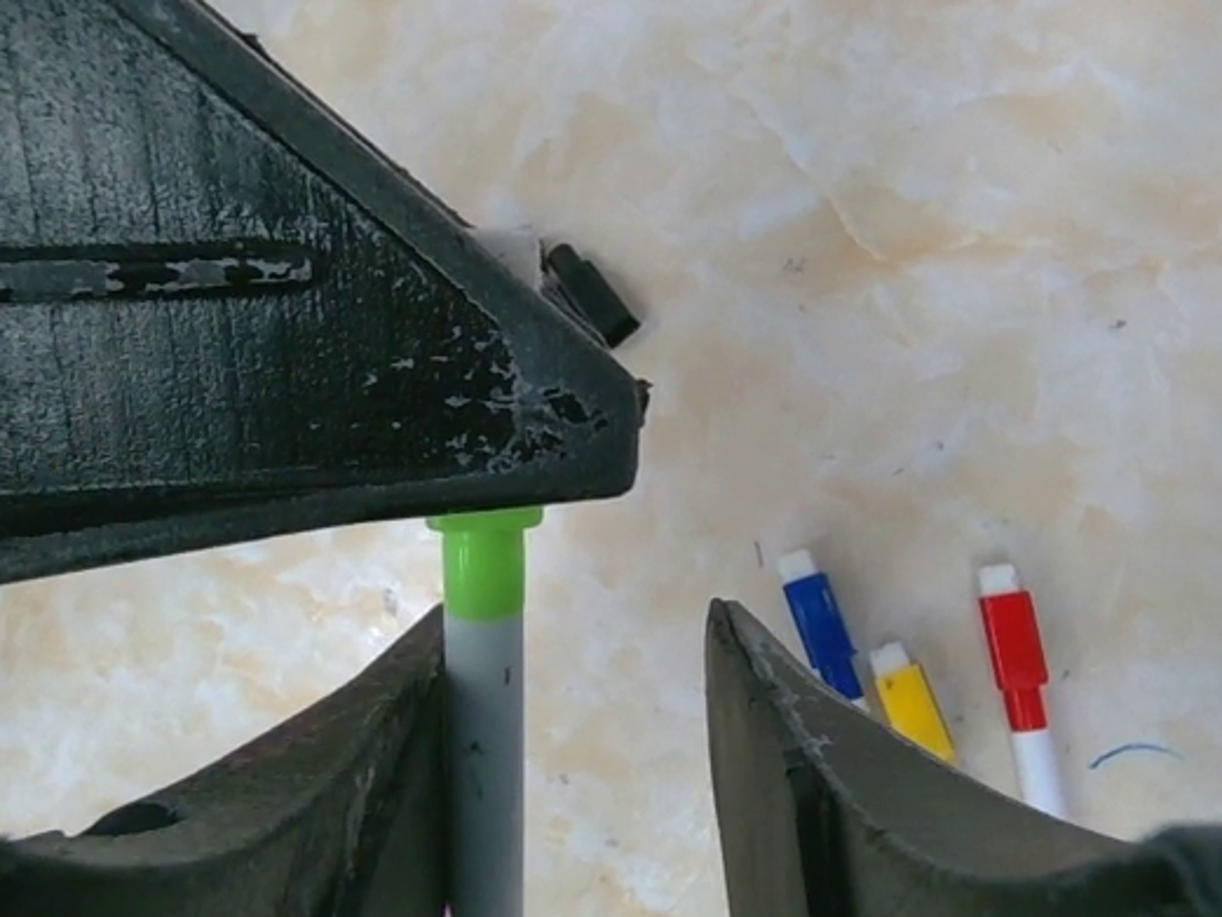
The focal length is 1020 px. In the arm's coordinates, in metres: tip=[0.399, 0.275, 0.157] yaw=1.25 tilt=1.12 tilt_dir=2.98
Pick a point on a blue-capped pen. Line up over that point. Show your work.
Blue-capped pen: pixel (805, 587)
Going straight down, the gripper lands at: (753, 669)
Gap right in the picture ≈ 0.017 m
Gap up in the picture ≈ 0.021 m
Picture right, in the arm's axes = (cos(yaw), sin(yaw)) = (cos(1.25), sin(1.25)) = (0.315, 0.949)
Picture up, in the arm's axes = (-sin(yaw), cos(yaw)) = (-0.949, 0.315)
Move = gap right × picture right + gap up × picture up = 0.017 × (0.315, 0.949) + 0.021 × (-0.949, 0.315) = (-0.015, 0.023) m
New position = tip + move = (0.399, 0.275) + (-0.015, 0.023) = (0.384, 0.298) m
Distance to move = √((-0.015)² + 0.023²) = 0.027 m
Lined up already (within 0.02 m)? 0.027 ≥ 0.02, so no
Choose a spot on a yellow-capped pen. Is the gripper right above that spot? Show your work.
Yellow-capped pen: pixel (897, 674)
Going straight down, the gripper lands at: (753, 669)
Gap right in the picture ≈ 0.039 m
Gap up in the picture ≈ -0.002 m
Picture right, in the arm's axes = (cos(yaw), sin(yaw)) = (cos(1.25), sin(1.25)) = (0.315, 0.949)
Picture up, in the arm's axes = (-sin(yaw), cos(yaw)) = (-0.949, 0.315)
Move = gap right × picture right + gap up × picture up = 0.039 × (0.315, 0.949) + (-0.002) × (-0.949, 0.315) = (0.014, 0.036) m
New position = tip + move = (0.399, 0.275) + (0.014, 0.036) = (0.413, 0.311) m
Distance to move = √(0.014² + 0.036²) = 0.039 m
Lined up (within 0.02 m)? 0.039 ≥ 0.02, so no
